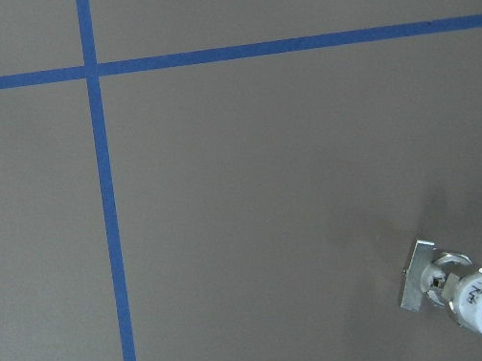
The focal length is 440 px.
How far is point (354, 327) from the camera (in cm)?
36.1
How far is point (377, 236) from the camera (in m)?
0.358
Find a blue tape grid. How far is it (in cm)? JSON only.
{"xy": [91, 71], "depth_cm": 35.7}
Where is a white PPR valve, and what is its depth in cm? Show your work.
Position in the image: (478, 297)
Endpoints: (456, 320), (476, 265)
Size in the image = √((476 - 456)² + (320 - 265)²) = 59 px
True size ≈ 3.9 cm
Distance = focal length · true size / size in the image = 440 · 3.9 / 59 = 29.1 cm
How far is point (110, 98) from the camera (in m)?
0.358
